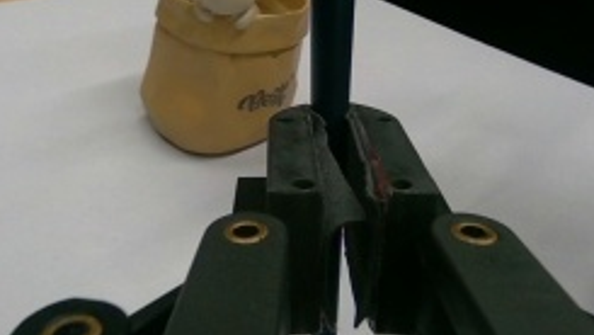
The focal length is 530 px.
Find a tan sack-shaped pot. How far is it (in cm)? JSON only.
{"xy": [221, 74], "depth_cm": 25.0}
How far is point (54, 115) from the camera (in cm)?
28.5
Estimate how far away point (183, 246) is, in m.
0.22
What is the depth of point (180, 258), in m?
0.22
